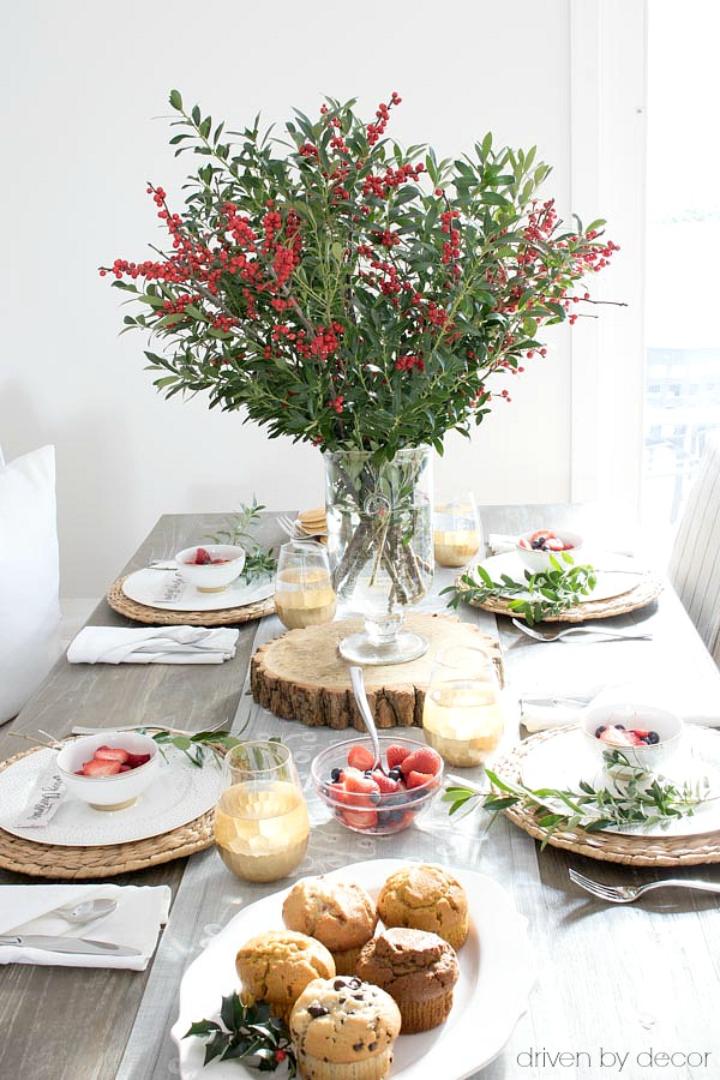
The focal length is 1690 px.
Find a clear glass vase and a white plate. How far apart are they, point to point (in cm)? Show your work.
Clear glass vase: at (381, 547), depth ≈ 254.0 cm
White plate: at (601, 588), depth ≈ 290.2 cm
Difference in the image plane ≈ 39.1 cm
Depth difference = 290.2 − 254.0 = 36.2 cm
Total distance = √(difference in the image plane² + depth difference²) = √(39.1² + 36.2²) = 53.3 cm
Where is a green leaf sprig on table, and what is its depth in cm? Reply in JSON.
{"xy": [592, 801], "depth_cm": 211.8}
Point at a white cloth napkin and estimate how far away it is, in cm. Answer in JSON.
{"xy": [153, 645], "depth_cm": 273.8}
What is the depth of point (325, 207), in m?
2.368
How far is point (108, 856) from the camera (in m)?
2.113
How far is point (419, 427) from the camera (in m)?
2.470
